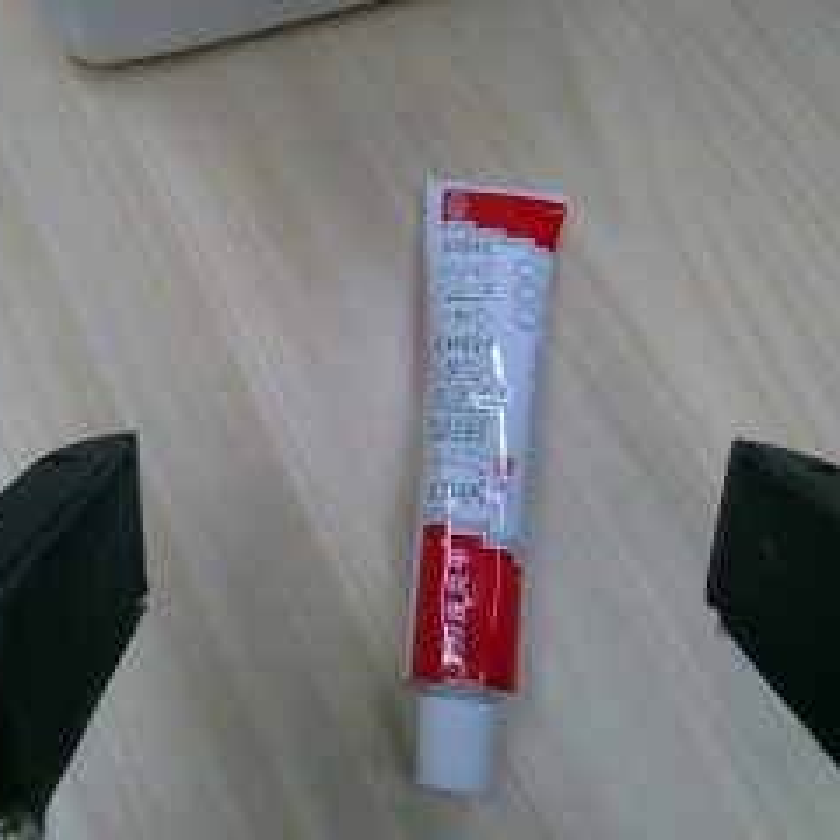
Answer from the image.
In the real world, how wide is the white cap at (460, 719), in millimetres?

13 mm

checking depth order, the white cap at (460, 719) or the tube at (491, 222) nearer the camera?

the white cap

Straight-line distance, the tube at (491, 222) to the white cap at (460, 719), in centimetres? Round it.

11 cm

